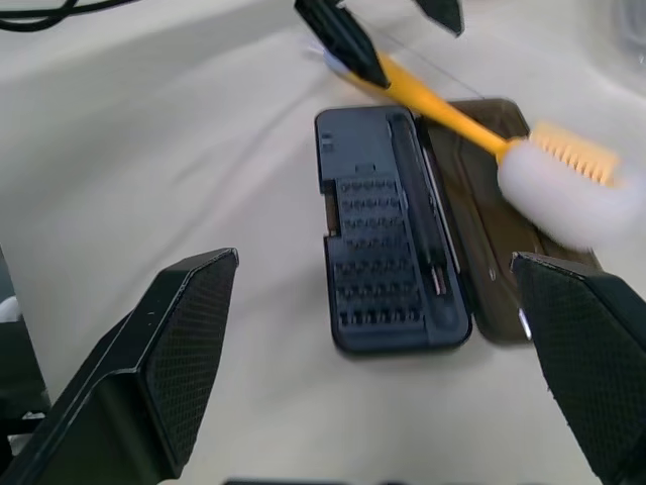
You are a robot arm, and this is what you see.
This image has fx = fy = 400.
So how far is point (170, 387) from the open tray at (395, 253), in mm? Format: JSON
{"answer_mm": 202}
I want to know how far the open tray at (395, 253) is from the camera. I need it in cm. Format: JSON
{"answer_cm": 25.2}
